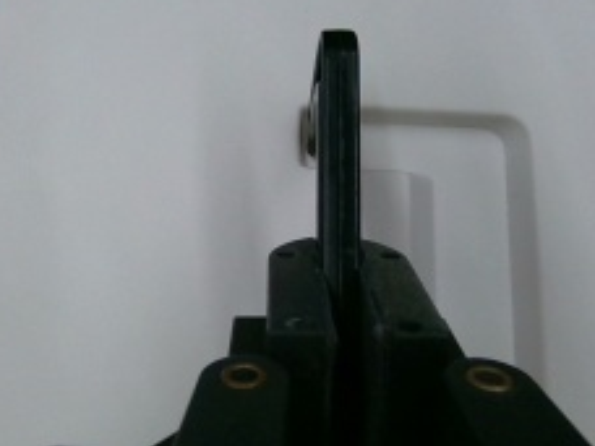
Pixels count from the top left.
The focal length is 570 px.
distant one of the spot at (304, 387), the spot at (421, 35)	the spot at (421, 35)
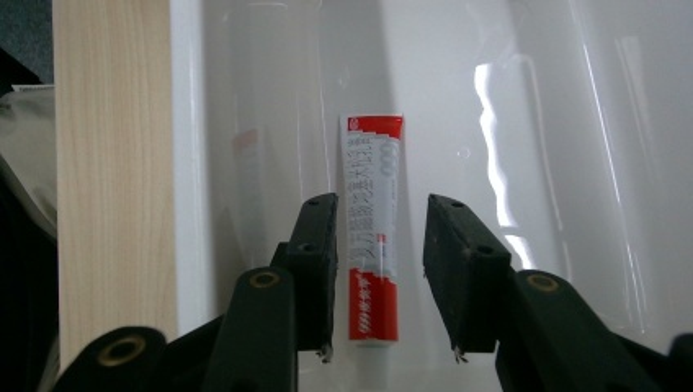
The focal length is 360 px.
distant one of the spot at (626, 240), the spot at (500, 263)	the spot at (626, 240)
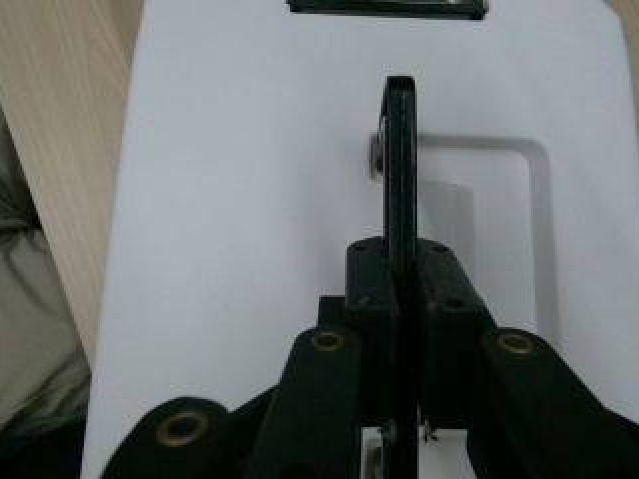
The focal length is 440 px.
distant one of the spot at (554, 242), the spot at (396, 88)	the spot at (554, 242)
